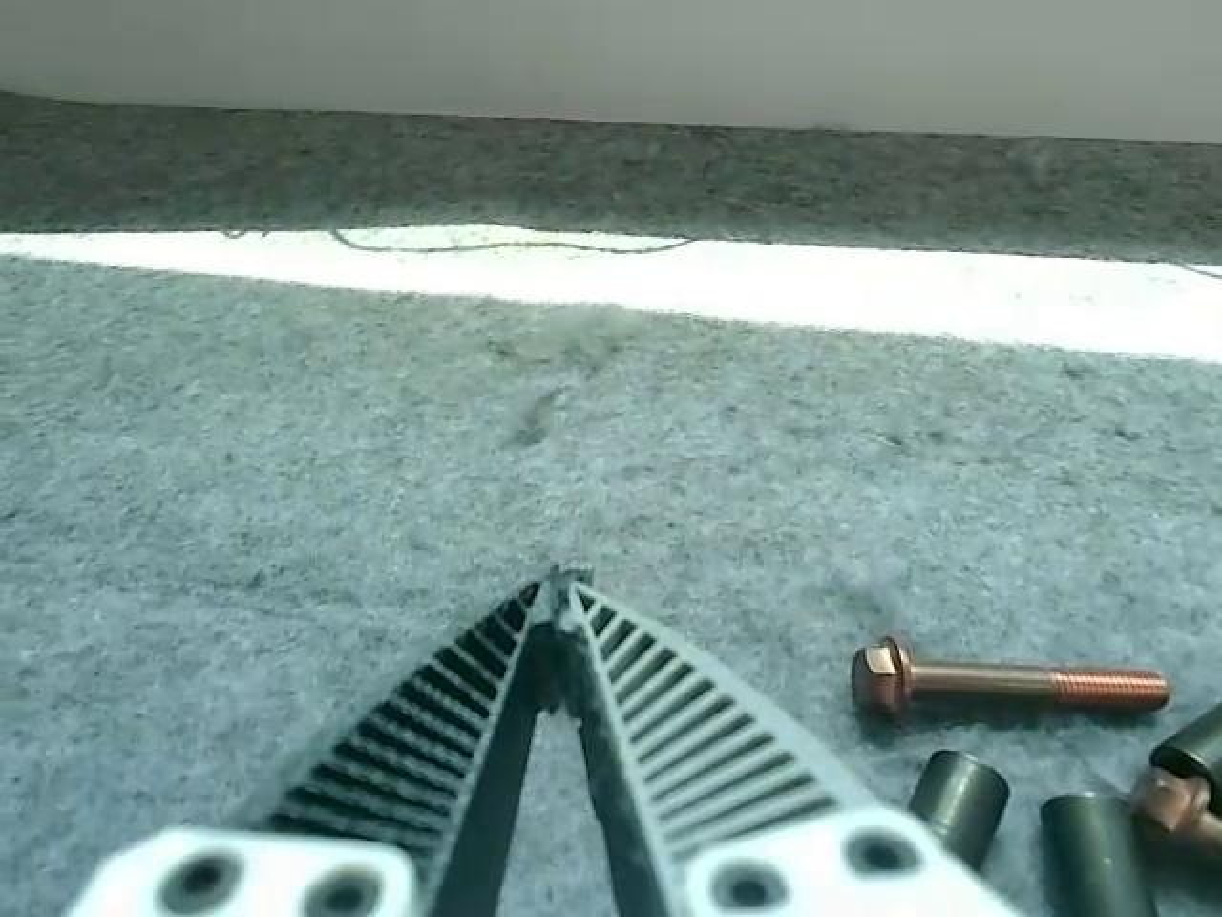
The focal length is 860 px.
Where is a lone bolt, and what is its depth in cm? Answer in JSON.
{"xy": [1012, 681], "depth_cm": 21.0}
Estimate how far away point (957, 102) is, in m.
0.412
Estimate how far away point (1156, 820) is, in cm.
18.4
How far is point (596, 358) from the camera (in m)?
0.311
